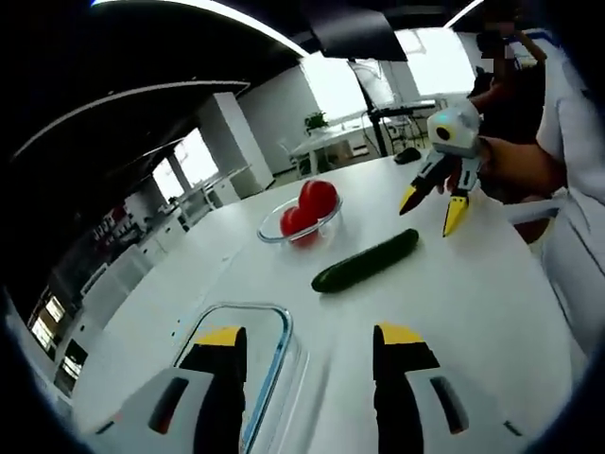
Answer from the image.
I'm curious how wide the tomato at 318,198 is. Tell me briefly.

Roughly 2.5 in.

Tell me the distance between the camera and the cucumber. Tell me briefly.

Somewhere near 9.6 in.

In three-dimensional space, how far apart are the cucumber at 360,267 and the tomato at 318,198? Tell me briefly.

5.3 in

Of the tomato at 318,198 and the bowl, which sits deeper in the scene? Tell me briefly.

Farther: the bowl

